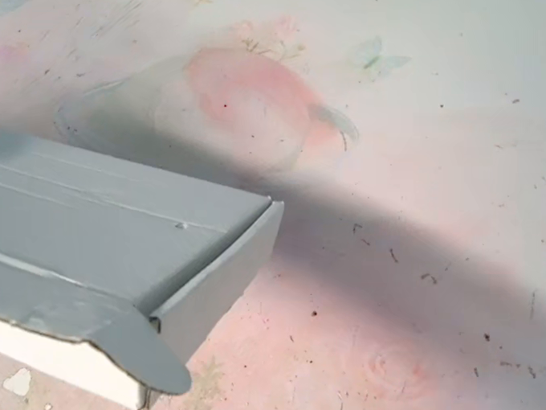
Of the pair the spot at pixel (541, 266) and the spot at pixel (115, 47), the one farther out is the spot at pixel (115, 47).
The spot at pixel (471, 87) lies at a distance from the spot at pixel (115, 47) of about 0.324 meters.
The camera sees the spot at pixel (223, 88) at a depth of 0.471 meters.
